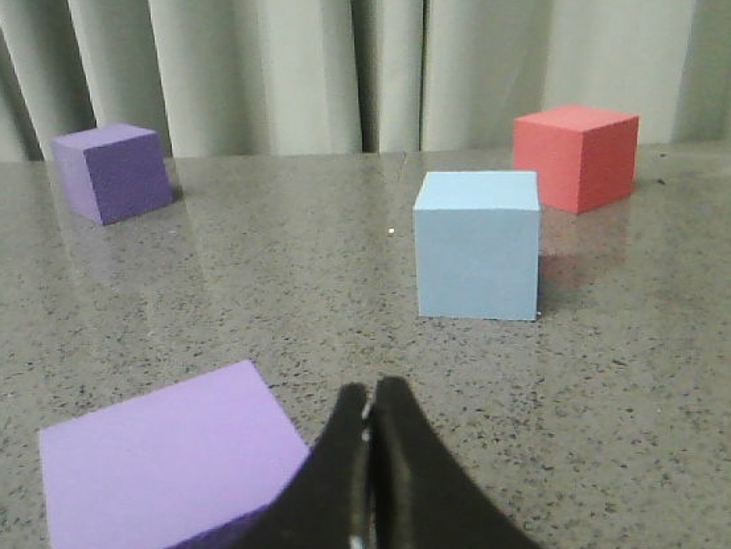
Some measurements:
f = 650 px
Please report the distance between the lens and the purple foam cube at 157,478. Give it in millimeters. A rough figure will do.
161
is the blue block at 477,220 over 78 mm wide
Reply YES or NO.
NO
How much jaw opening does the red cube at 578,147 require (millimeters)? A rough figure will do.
82
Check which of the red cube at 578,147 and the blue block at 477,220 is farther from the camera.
red cube
